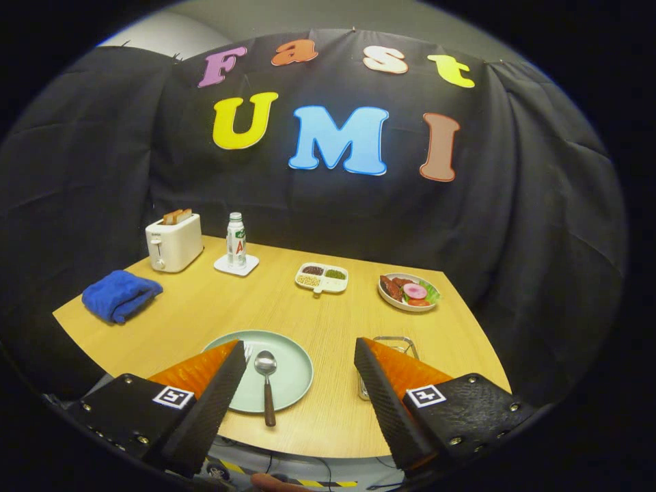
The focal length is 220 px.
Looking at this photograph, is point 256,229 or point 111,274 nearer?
point 111,274

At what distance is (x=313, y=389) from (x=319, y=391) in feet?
0.035

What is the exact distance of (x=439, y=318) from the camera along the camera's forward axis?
1.728ft

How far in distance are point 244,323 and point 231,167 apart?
2.441ft

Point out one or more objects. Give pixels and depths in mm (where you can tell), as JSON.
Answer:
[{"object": "pale green plate", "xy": [292, 362], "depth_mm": 348}, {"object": "wire cutlery holder", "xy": [395, 345]}, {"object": "spoon", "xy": [267, 383], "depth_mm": 284}, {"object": "fork", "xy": [247, 352]}, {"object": "table", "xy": [278, 301], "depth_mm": 548}]

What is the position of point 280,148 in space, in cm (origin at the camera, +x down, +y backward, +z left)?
(-43.7, -78.1, 17.2)

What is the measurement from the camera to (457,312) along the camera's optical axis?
0.556 meters

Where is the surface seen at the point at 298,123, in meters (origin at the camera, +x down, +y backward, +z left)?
(-0.543, -0.737, 0.093)

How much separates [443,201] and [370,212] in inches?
11.34

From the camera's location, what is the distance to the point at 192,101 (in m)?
0.745

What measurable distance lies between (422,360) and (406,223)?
1.851 ft

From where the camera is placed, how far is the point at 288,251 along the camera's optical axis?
2.933ft

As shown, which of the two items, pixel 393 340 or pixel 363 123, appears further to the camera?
pixel 363 123

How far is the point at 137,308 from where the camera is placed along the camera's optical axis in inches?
15.15

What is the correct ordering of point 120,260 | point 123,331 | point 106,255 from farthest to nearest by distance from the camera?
point 120,260, point 106,255, point 123,331

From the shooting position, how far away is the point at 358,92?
655 mm

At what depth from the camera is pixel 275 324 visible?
17.92 inches

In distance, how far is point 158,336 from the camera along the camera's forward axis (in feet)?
1.075
